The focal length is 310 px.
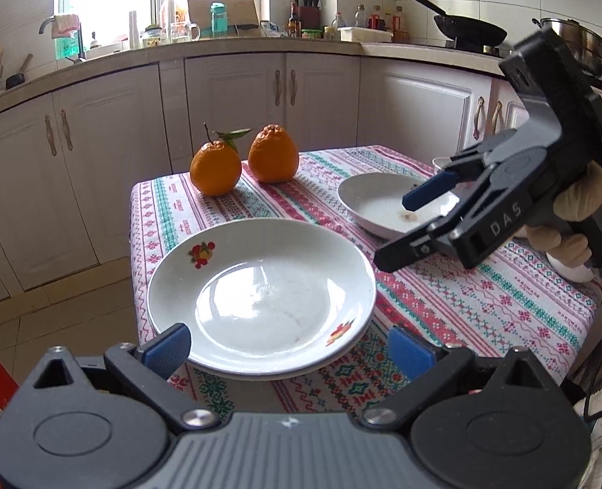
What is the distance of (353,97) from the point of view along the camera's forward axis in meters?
1.285

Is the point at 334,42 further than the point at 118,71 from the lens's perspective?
Yes

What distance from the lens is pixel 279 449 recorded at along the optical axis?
1.86 inches

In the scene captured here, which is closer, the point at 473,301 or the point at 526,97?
the point at 526,97

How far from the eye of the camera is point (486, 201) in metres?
0.139

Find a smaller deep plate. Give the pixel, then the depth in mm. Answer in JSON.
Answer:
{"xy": [380, 211], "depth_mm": 423}

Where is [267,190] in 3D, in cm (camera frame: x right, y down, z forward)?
(-5.3, -8.4, 47.8)

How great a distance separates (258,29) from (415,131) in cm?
94.7

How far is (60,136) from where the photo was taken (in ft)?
2.439

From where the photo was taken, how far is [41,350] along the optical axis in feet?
2.580

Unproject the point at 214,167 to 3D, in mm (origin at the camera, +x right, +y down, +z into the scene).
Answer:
(-124, -113, 428)

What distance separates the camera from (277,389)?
201 millimetres

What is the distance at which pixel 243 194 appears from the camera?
0.467m

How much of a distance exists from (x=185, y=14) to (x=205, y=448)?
1.648 m

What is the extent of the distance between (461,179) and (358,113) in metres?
1.250

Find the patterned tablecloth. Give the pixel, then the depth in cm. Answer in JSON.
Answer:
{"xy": [480, 307], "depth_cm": 27.0}

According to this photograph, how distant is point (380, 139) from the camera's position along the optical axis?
4.236 feet

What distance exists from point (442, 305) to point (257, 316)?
17.4cm
